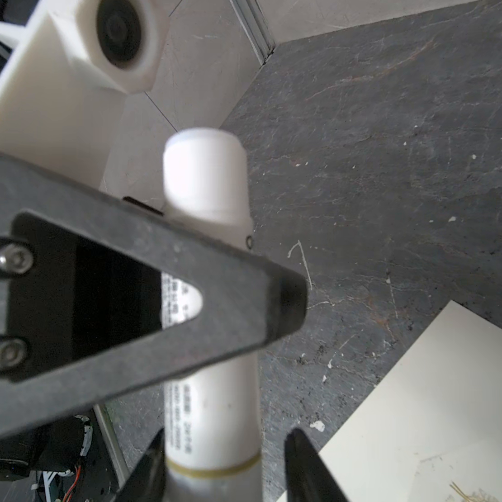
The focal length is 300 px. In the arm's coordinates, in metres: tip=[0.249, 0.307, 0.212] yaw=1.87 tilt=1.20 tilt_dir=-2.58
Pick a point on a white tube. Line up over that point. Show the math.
White tube: pixel (212, 401)
Spot straight below the gripper: (227, 441)
Error right in the picture: about 0.015 m, after correcting for the viewing angle (in raw pixels, the point is left of the landing spot)
Error up in the picture: about 0.002 m
Picture right, in the arm's axes = (cos(yaw), sin(yaw)) = (cos(1.87), sin(1.87)) = (-0.295, 0.956)
Picture up, in the arm's axes = (-sin(yaw), cos(yaw)) = (-0.956, -0.295)
Move = error right * picture right + error up * picture up = 0.015 * (-0.295, 0.956) + 0.002 * (-0.956, -0.295) = (-0.006, 0.014) m
Target = tip + move = (0.249, 0.307) + (-0.006, 0.014) = (0.243, 0.321) m
Distance to move = sqrt((-0.006)^2 + 0.014^2) = 0.015 m
Lined up before moving (within 0.02 m)? 0.015 < 0.02, so yes
